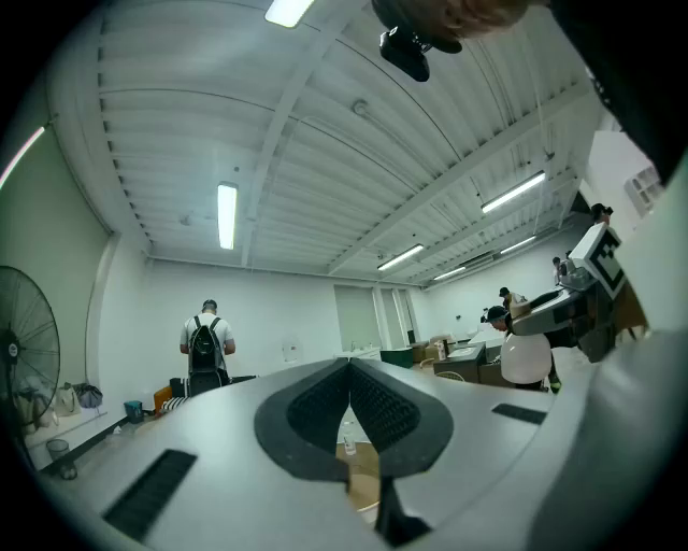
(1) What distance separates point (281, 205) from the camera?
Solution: 1.95 m
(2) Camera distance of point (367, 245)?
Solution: 2.91 m
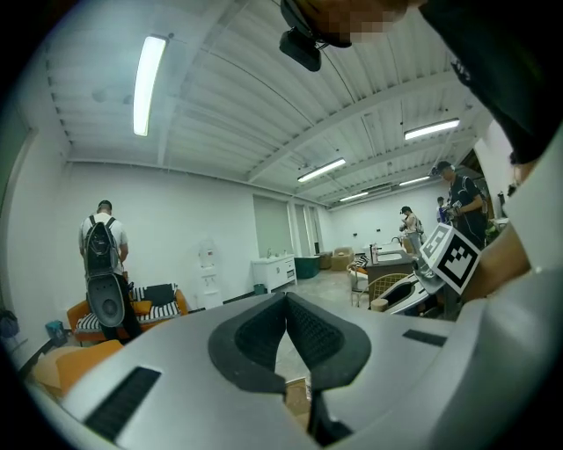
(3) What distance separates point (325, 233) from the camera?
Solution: 5.20 m
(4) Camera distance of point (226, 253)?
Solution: 2.60 m
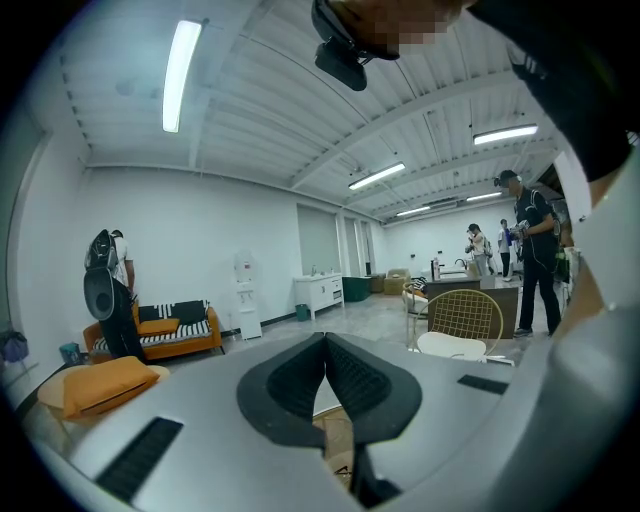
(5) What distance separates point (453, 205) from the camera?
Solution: 4.21 m
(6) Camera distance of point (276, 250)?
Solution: 2.87 m
